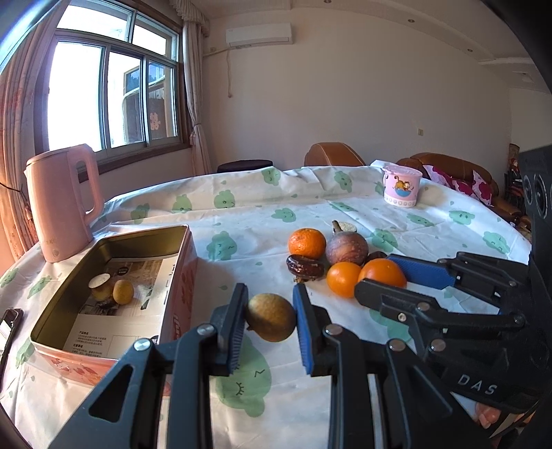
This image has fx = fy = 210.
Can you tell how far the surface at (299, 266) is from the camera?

0.209 metres

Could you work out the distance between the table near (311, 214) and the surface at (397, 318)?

0.306 metres

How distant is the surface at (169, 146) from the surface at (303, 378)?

2.130 metres

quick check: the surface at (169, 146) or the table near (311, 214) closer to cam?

the table near (311, 214)

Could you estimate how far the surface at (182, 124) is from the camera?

1.961 metres

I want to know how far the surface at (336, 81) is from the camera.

1.927 metres

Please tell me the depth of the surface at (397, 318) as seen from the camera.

0.092 metres

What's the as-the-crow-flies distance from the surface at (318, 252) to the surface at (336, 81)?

2.616 metres

